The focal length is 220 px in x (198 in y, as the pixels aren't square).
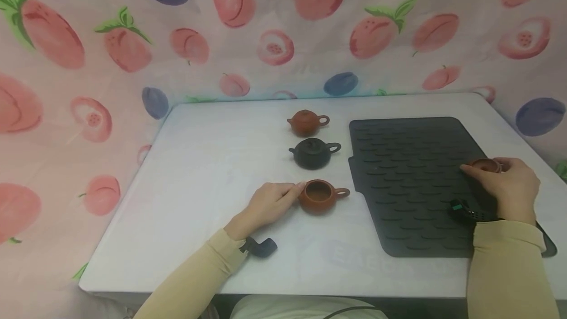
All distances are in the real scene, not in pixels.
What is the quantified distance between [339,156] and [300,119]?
0.153 meters

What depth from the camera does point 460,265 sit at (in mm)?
389

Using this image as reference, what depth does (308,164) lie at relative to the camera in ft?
1.767

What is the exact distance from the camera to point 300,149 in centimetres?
53.2

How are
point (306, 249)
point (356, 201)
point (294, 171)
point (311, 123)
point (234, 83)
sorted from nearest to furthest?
point (306, 249) < point (356, 201) < point (294, 171) < point (311, 123) < point (234, 83)

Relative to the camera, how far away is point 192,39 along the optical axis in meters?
0.539

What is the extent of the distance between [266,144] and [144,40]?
41.3 cm

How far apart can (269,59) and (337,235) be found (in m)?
0.512

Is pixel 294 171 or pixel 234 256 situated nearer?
pixel 234 256

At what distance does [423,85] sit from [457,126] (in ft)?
0.571

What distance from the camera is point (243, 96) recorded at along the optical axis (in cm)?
71.9

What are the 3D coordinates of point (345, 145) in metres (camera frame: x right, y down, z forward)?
(0.167, -0.041, 0.585)

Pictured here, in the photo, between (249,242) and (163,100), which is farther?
(163,100)

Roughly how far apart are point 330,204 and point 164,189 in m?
0.393

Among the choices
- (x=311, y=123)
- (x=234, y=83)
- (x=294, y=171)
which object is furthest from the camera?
(x=234, y=83)

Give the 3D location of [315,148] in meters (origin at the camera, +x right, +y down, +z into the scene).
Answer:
(0.076, -0.029, 0.519)

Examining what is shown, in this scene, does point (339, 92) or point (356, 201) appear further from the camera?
point (339, 92)

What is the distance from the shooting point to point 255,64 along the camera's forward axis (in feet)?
1.974

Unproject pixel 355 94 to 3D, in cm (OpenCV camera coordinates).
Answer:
(23.7, -23.6, 71.5)

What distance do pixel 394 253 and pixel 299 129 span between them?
38.6 centimetres

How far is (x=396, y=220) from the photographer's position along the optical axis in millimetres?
448

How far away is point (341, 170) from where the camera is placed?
0.534m

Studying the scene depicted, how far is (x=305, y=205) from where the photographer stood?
454 mm
